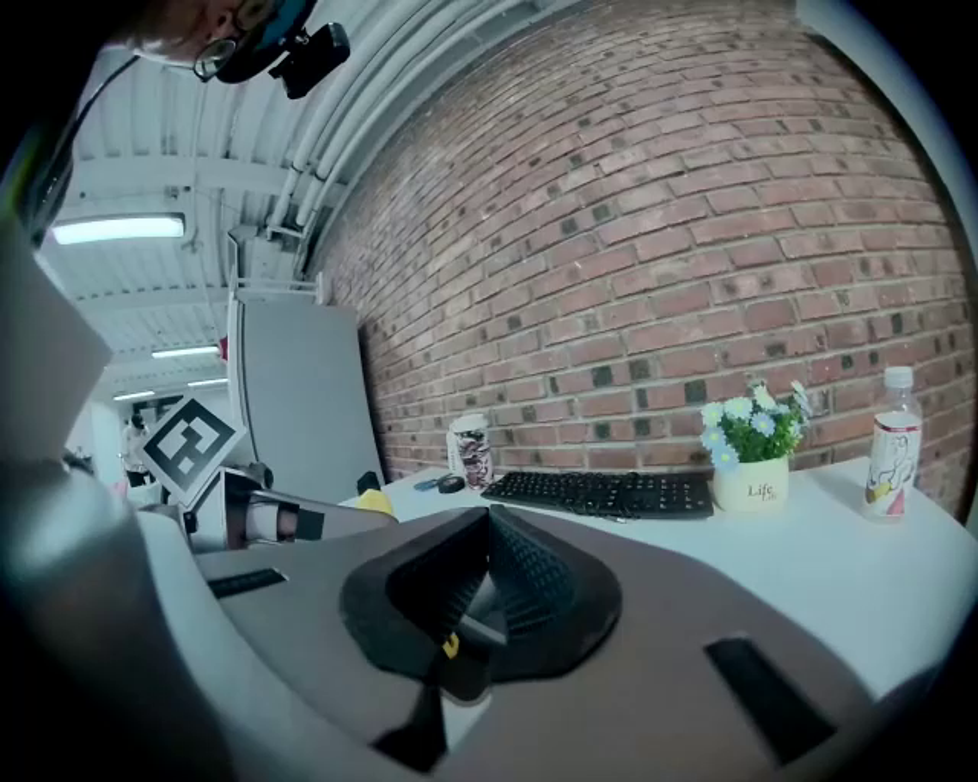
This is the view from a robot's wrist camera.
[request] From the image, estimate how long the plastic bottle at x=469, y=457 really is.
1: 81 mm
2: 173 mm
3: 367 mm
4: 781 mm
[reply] 2
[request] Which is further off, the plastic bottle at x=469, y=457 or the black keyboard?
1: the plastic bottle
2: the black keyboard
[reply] 1
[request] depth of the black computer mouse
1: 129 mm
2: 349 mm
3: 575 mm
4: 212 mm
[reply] 3
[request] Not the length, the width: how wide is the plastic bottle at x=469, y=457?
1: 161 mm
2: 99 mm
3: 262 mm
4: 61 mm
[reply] 2
